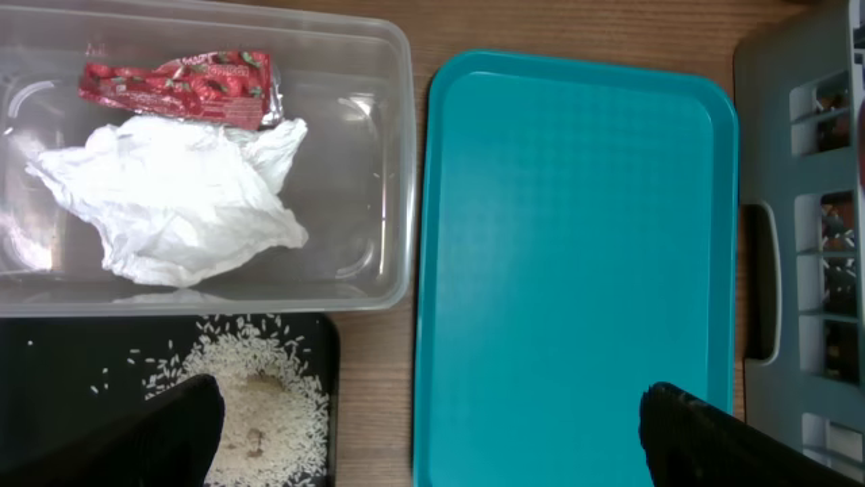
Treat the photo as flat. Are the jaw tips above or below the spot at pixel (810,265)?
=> below
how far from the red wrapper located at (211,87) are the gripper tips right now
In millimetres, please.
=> 321
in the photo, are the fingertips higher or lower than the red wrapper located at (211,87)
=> lower
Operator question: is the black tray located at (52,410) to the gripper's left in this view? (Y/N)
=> Y
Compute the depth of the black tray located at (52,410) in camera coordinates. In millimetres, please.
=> 333
